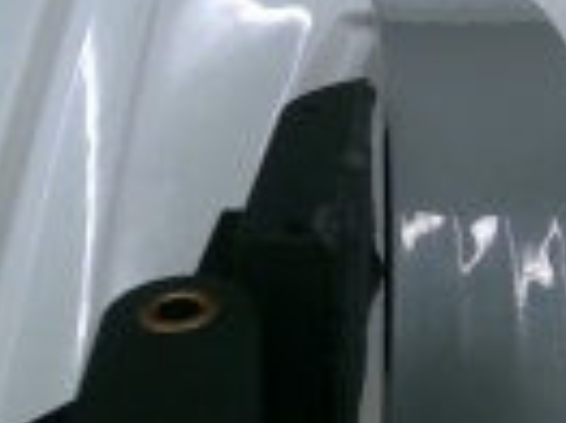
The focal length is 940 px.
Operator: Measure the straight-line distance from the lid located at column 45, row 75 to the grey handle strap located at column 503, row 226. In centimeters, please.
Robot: 10.8 cm or so.
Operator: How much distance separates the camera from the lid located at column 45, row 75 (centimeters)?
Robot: Depth: 17.2 cm.
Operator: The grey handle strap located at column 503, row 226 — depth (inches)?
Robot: I'd say 3.4 in.
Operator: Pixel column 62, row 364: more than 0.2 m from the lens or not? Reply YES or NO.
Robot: NO
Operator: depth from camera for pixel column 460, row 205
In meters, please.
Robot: I'd say 0.088 m.
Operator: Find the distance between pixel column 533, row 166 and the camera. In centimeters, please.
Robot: I'd estimate 9.0 cm.
